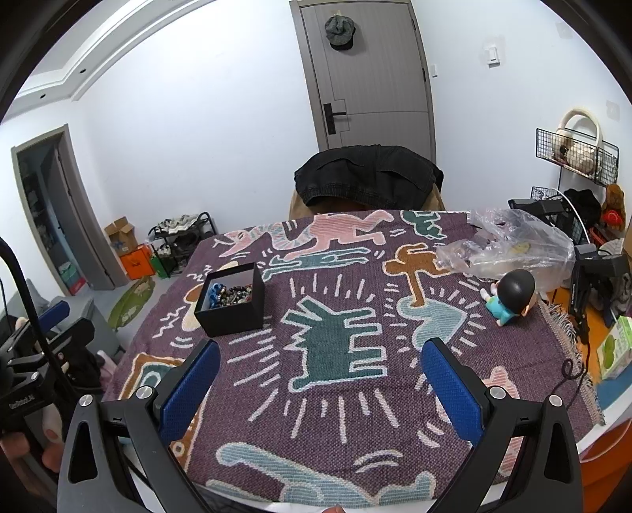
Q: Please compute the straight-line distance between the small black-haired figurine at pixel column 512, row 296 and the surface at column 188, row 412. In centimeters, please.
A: ~36.1 centimeters.
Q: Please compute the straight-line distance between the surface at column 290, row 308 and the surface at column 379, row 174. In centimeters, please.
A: ~55.1 centimeters.
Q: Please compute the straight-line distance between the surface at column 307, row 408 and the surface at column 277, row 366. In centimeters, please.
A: ~8.0 centimeters.
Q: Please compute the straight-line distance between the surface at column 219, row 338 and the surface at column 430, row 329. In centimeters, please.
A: ~33.7 centimeters.
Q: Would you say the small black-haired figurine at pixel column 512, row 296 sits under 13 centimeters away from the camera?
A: No.
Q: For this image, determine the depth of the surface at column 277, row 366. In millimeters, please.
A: ~318 millimeters.
